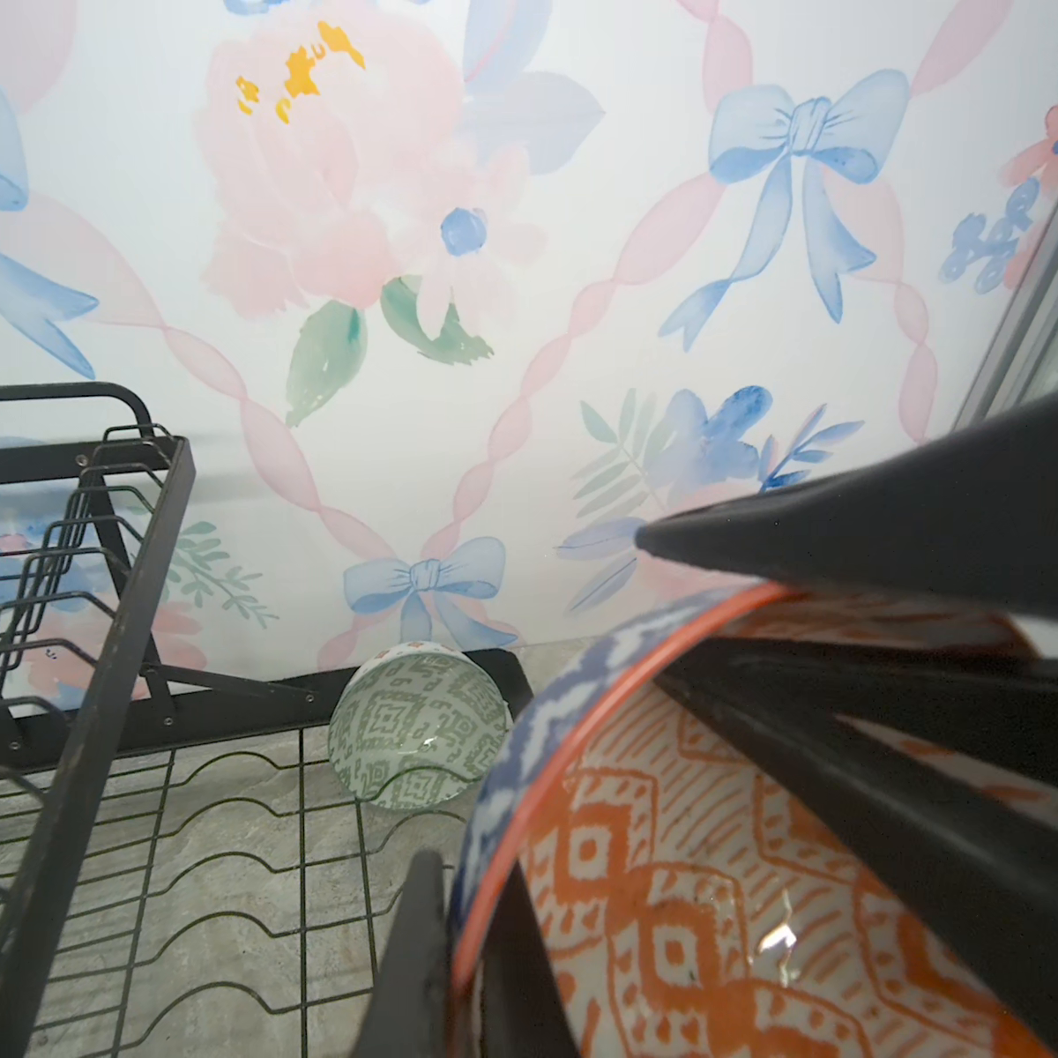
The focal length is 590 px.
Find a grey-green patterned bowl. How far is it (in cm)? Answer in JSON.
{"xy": [414, 733], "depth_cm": 44.0}
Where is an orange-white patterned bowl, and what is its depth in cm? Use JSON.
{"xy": [726, 897], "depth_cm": 12.7}
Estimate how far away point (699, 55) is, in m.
0.369
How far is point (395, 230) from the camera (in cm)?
38.4
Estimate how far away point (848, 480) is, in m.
0.065
